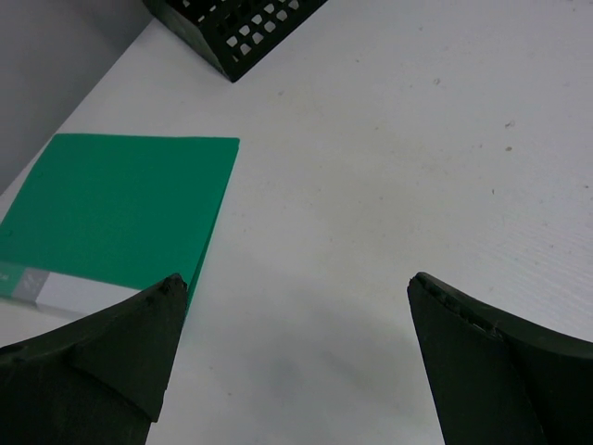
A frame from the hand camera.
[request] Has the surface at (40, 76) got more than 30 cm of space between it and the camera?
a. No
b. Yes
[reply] b
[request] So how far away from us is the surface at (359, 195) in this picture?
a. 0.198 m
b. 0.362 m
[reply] b
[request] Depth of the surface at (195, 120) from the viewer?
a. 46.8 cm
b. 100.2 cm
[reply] a
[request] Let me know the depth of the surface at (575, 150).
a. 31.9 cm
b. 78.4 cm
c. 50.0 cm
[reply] a
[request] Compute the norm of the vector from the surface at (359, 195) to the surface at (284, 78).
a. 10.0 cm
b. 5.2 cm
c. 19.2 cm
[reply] c
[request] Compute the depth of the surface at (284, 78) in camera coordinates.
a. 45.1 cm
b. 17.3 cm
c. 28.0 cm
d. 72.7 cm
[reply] a
